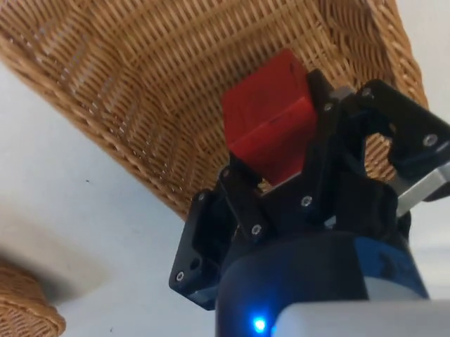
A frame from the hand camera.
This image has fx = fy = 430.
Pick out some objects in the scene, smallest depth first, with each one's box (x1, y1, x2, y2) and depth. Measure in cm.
- brown wicker basket: [0, 0, 427, 216], 31.6 cm
- brown wicker basket: [0, 261, 65, 337], 43.3 cm

